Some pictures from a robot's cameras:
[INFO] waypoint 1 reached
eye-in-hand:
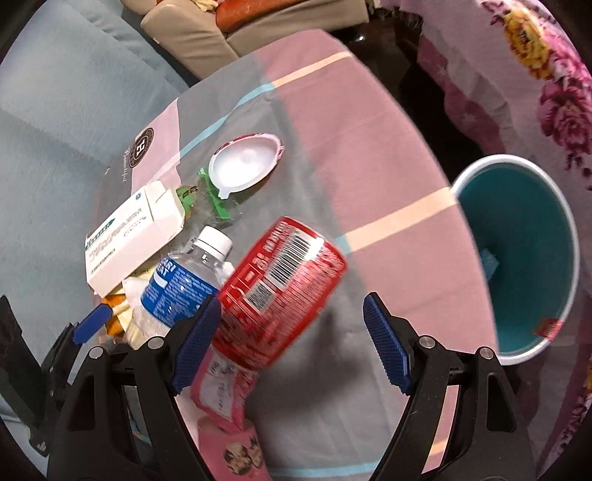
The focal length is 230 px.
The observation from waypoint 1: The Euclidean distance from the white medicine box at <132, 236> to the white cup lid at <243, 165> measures 4.9 in.
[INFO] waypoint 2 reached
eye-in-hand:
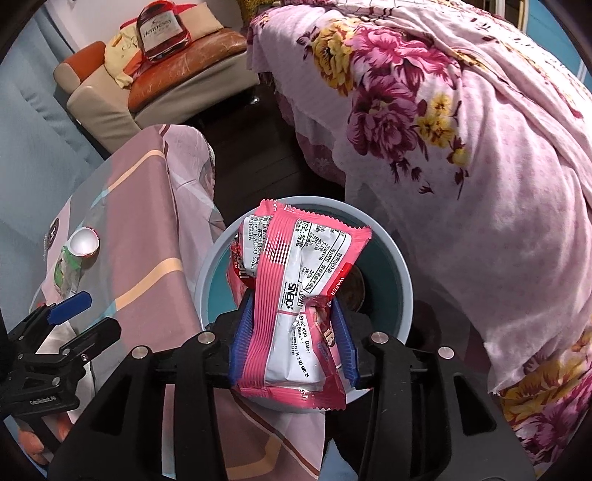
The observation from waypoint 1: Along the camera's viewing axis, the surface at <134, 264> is 7.0 in out.
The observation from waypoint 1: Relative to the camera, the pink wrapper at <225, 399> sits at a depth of 5.9 in.
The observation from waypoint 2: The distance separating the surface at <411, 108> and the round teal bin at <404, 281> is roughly 6.8 in.
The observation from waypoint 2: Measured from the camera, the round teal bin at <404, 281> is 7.9 in away.
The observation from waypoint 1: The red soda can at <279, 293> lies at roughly 4.8 in from the camera.
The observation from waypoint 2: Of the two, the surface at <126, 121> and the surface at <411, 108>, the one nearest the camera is the surface at <411, 108>.
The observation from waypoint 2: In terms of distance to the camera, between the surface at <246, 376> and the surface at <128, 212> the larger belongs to the surface at <128, 212>.
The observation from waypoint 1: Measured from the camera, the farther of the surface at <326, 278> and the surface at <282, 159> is the surface at <282, 159>.
